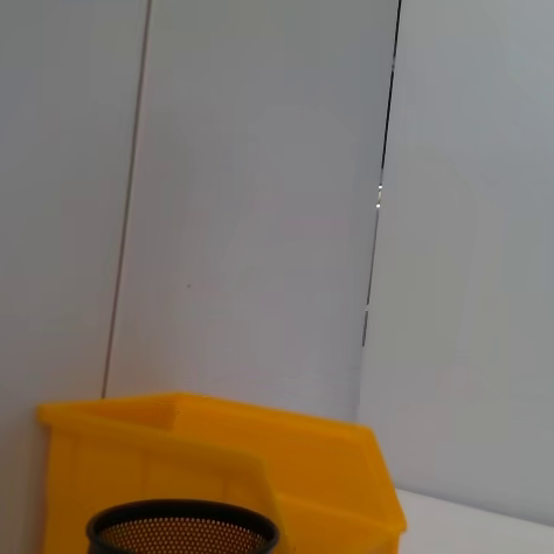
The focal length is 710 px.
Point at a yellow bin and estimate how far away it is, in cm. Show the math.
Pixel: (311, 472)
Opposite edges: (48, 473), (387, 473)
Size in the image = 387 − 48 = 339 px
True size ≈ 22.6 cm
Distance = focal length × true size ÷ size in the image = 710 × 22.6 ÷ 339 = 47.3 cm
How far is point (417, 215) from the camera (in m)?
0.86
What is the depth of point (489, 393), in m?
0.80
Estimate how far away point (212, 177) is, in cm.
61.1
